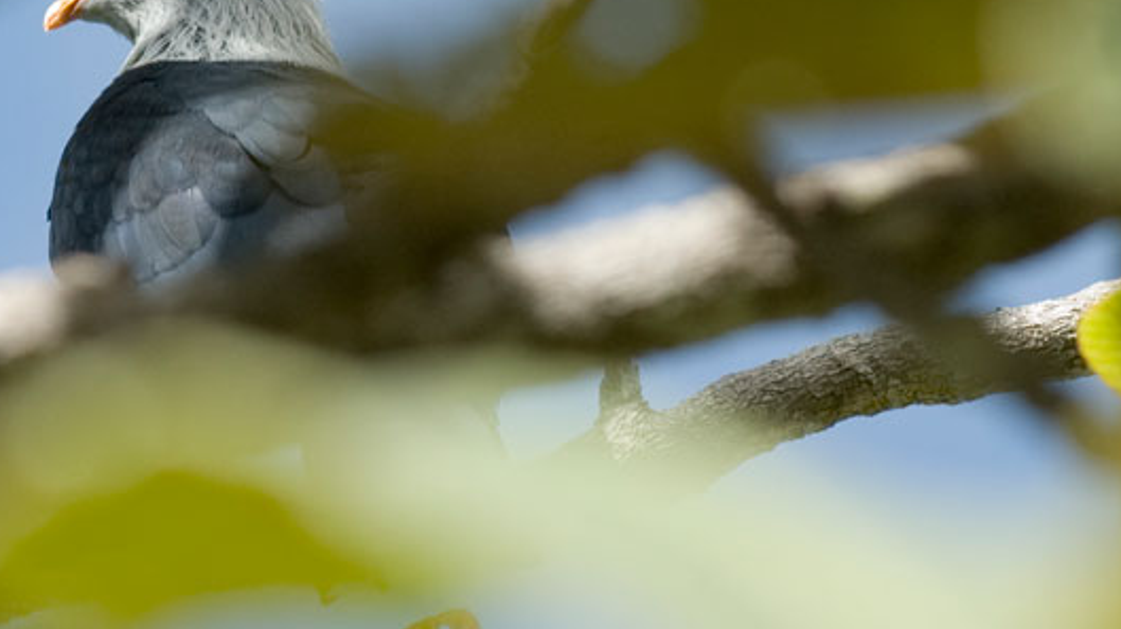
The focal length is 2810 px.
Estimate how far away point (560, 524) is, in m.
0.390
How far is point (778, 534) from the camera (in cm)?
39.0
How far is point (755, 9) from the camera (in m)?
0.428
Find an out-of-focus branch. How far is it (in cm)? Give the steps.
Location: (844, 386)
Edge pixels: (573, 452), (1117, 284)
Span in the image = √((1117 − 573)² + (452 − 284)²) = 569 px
True span ≈ 16.6 cm
Depth = focal length × true span / span in the image = 2810 × 16.6 / 569 = 82.0 cm
